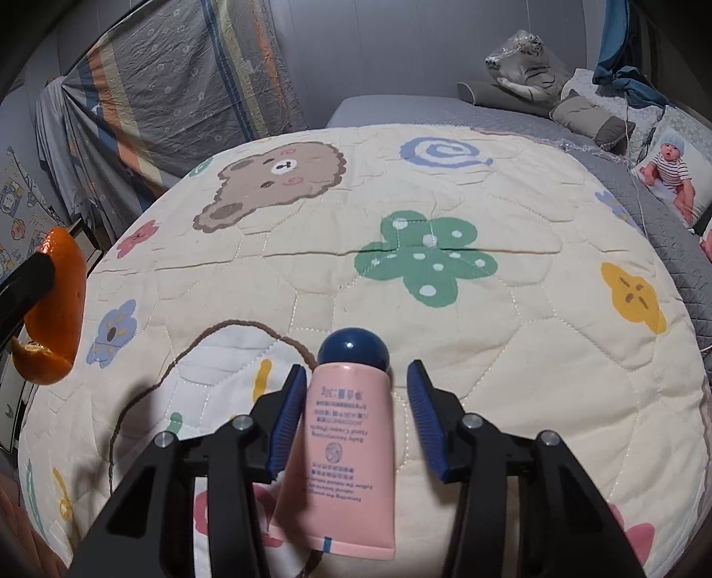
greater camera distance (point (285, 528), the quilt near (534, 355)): quilt near (534, 355)
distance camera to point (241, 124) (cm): 109.2
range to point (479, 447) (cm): 6.3
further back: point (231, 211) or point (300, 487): point (231, 211)
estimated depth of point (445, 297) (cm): 15.3
